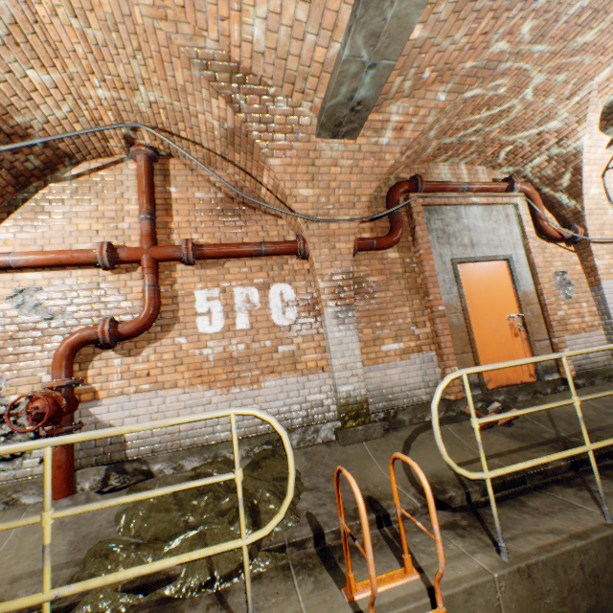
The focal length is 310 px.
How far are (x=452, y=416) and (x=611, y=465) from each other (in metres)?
1.66

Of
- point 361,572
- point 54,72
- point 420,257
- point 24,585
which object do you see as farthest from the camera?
point 420,257

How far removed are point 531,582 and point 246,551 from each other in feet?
6.35

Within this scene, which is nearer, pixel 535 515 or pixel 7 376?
pixel 535 515

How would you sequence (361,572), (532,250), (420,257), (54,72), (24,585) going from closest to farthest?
(361,572) < (24,585) < (54,72) < (420,257) < (532,250)

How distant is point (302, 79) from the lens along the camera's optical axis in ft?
10.8

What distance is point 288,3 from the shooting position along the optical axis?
2.62 meters

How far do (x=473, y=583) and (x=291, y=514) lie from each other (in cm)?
149

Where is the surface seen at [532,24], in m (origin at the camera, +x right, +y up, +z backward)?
(2.43, 3.04, -3.30)

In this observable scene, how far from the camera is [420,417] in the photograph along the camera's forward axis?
448cm

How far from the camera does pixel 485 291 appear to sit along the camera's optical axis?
5.23m

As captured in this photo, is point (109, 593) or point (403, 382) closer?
point (109, 593)

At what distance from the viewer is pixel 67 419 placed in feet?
11.4

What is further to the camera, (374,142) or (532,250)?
(532,250)

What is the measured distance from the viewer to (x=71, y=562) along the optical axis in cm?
261

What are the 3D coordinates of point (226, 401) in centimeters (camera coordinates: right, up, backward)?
(-105, -125, -403)

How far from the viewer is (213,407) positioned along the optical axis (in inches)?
157

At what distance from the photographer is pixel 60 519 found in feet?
10.1

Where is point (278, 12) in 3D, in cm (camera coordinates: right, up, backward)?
(-25, 259, -270)

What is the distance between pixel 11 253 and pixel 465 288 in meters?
6.38

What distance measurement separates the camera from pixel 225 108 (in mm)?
3496

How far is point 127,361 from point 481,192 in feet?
21.3

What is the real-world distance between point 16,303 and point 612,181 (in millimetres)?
9469
